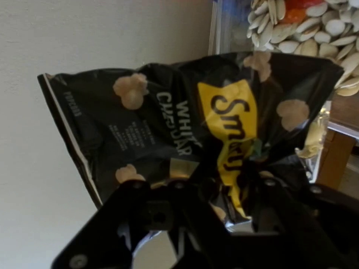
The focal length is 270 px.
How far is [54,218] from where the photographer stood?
2.992 feet

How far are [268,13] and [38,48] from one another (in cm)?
49.6

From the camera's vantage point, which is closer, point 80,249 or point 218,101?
point 80,249

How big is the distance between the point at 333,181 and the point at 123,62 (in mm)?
840

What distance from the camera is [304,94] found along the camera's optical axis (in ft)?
0.419

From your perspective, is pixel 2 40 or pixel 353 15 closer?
pixel 353 15

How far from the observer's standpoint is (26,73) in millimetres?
555

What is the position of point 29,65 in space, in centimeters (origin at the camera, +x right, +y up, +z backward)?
(-30.4, 14.1, -55.2)

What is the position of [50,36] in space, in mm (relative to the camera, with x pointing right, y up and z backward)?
(-265, 202, -559)

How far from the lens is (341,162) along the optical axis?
104.1 centimetres

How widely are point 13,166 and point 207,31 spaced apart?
97.4 centimetres

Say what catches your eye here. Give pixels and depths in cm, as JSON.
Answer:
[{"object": "packet", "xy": [134, 123], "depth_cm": 13.2}]

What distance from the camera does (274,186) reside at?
0.408 feet

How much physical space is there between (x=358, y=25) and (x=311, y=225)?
0.154 meters

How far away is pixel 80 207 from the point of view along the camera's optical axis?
3.357 ft

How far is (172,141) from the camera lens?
0.137 m

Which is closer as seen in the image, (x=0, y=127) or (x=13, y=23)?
(x=13, y=23)

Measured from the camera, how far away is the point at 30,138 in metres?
0.649
